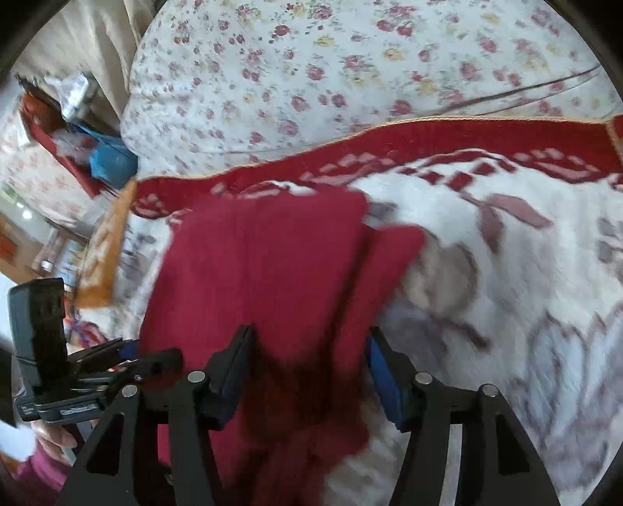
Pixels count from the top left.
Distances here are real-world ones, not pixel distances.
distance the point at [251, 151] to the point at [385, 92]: 27.1 cm
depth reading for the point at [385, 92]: 24.7 cm
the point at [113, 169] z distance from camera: 72.0 cm
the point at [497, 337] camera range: 9.7 cm
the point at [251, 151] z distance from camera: 41.3 cm
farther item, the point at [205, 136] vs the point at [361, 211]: the point at [205, 136]
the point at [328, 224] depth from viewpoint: 13.2 cm
